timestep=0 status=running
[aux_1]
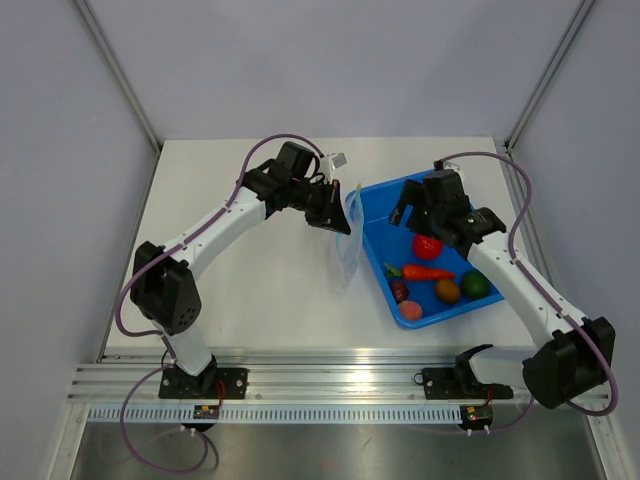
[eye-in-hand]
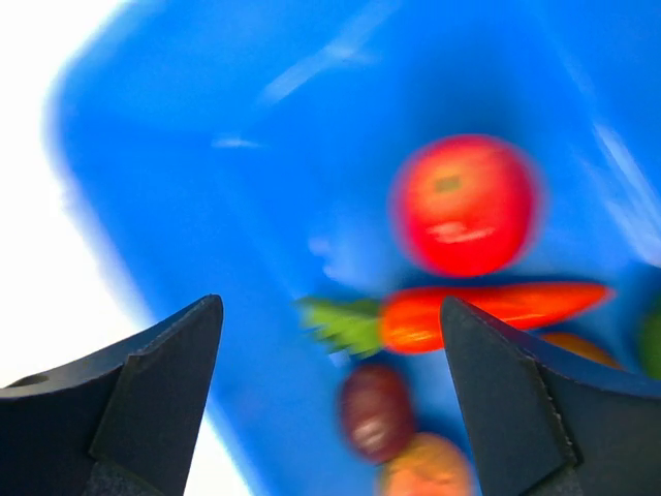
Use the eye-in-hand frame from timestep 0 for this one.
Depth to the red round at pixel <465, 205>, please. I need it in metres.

0.210 meters.

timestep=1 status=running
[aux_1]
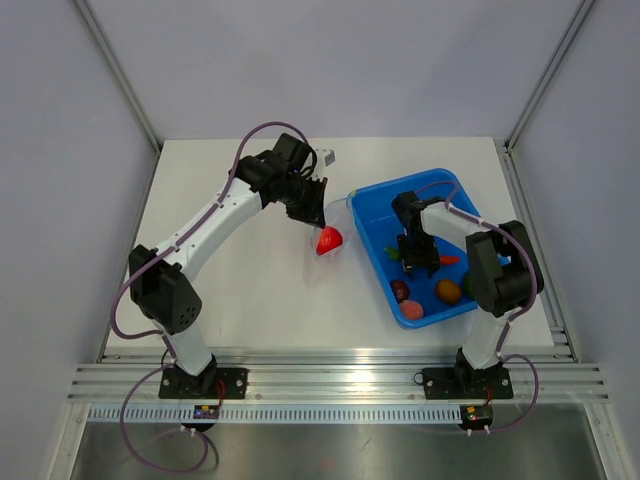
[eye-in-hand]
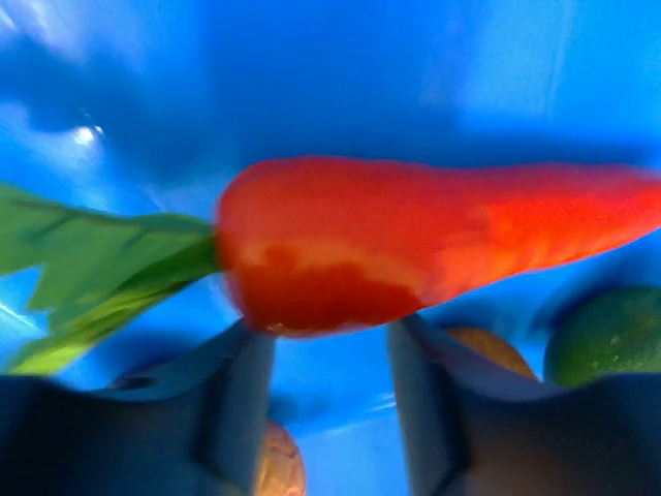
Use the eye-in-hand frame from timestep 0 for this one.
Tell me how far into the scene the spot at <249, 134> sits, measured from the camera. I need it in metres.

0.312 meters.

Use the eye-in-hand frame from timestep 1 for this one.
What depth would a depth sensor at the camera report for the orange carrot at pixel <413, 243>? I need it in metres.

0.103 meters.

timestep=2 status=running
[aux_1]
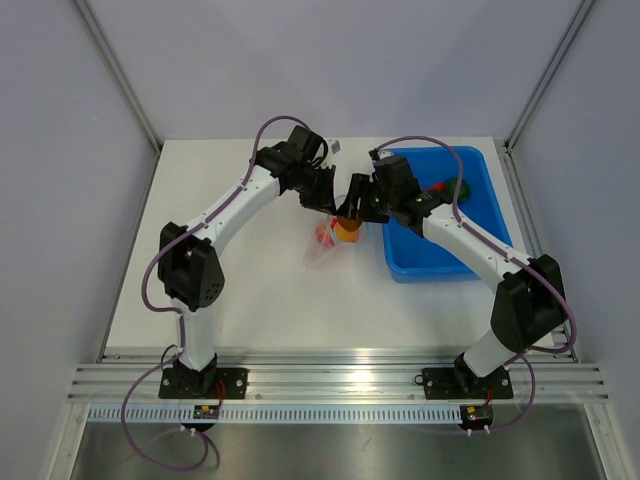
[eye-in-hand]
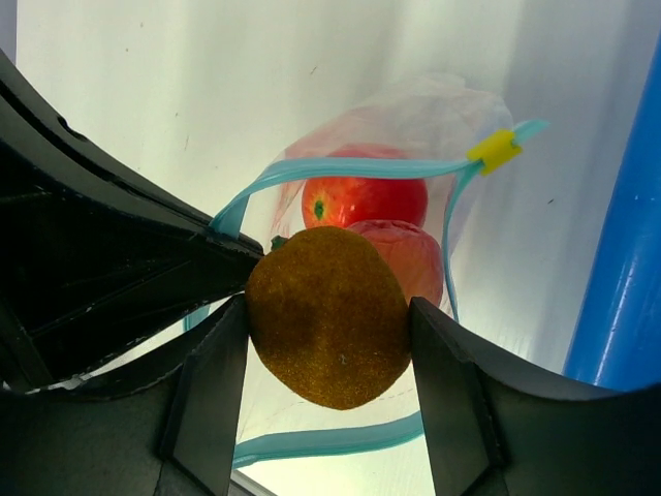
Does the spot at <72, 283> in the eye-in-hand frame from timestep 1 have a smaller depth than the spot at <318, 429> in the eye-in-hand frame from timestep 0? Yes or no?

Yes.

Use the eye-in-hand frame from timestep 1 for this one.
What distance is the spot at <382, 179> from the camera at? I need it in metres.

0.105 meters.

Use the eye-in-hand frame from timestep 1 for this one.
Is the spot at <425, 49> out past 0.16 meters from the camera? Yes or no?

No.

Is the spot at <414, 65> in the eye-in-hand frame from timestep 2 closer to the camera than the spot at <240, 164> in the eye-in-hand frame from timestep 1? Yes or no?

No.

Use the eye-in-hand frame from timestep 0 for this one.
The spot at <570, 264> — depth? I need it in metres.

0.263 meters.

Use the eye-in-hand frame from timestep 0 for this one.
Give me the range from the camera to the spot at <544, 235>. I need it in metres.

0.265 meters.

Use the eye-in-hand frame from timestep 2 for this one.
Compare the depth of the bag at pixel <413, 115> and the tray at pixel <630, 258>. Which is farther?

The bag.

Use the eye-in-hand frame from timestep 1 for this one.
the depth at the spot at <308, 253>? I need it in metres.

0.097 meters.

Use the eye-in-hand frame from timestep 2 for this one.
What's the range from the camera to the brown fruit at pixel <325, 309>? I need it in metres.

0.126 meters.

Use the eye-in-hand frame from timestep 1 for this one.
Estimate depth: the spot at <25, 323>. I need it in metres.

0.136 meters.

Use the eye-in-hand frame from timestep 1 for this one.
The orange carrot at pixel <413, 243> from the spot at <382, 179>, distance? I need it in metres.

0.018 meters.

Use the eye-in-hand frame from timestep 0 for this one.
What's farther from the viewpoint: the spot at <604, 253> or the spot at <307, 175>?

The spot at <307, 175>.

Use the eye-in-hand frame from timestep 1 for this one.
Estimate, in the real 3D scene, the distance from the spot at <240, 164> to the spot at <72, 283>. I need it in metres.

0.049 meters.

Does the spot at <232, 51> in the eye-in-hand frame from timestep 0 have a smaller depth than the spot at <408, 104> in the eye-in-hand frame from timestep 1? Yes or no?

No.

